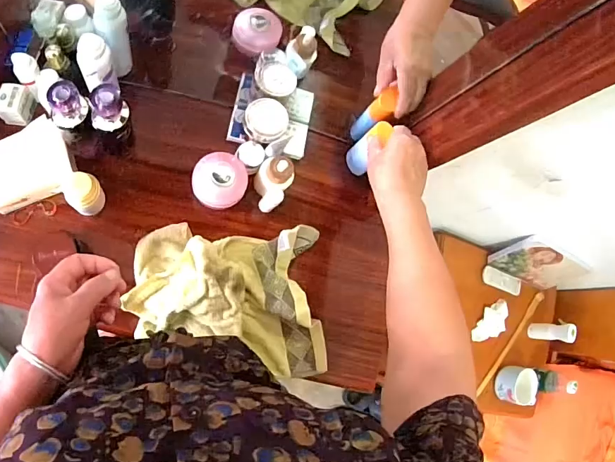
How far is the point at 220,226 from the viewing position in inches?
25.98

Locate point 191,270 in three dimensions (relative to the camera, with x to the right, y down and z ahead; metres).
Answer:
(-0.152, 0.052, 0.558)

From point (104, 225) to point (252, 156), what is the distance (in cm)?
23.8

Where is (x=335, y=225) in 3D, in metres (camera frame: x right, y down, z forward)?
(0.045, -0.010, 0.701)

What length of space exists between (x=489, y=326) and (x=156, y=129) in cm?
92.2

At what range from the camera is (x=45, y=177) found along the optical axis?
0.497 metres

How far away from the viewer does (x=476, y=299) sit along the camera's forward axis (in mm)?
1057

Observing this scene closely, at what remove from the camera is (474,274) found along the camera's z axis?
1.063 m

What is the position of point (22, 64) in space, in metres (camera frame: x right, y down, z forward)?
(-0.370, -0.250, 0.474)

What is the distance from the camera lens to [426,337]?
39.3 centimetres

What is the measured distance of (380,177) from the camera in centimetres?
51.7

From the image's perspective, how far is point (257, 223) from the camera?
2.237 feet

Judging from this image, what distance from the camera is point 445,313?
1.334 feet

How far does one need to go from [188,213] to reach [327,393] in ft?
3.216

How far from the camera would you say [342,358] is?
659mm
